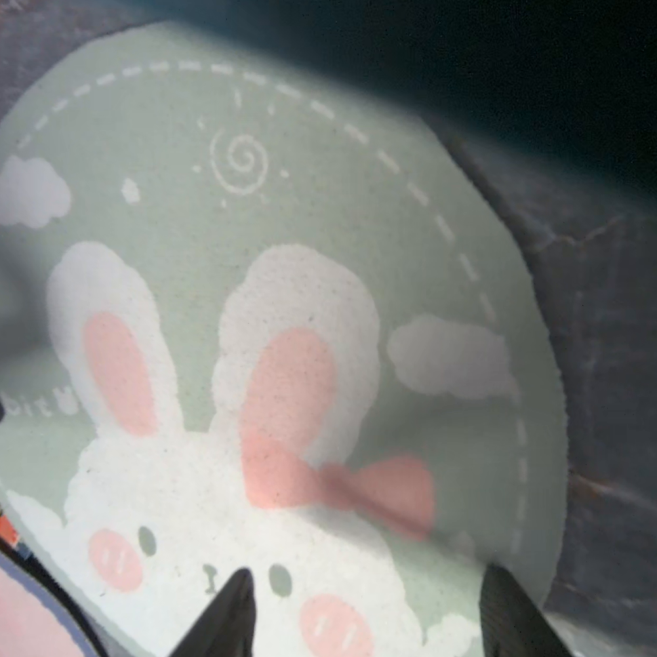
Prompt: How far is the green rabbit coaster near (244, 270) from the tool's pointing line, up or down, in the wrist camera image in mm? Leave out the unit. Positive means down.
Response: -59

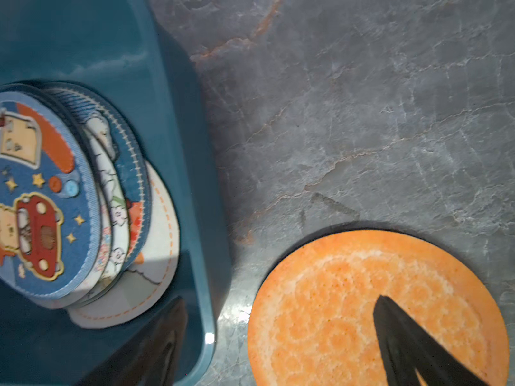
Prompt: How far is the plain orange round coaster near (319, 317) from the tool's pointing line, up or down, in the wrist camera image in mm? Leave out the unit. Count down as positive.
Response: 90

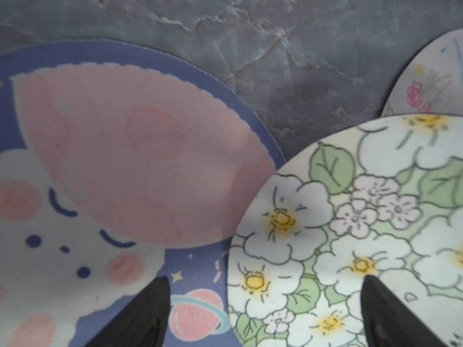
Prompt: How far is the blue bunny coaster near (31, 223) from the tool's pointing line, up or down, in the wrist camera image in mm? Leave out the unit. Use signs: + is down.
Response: -21

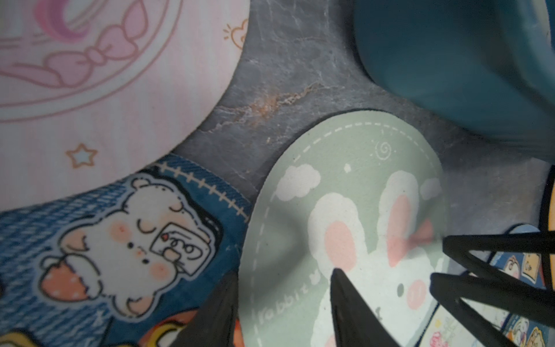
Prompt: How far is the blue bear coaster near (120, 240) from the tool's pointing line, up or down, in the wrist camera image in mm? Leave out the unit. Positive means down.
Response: -28

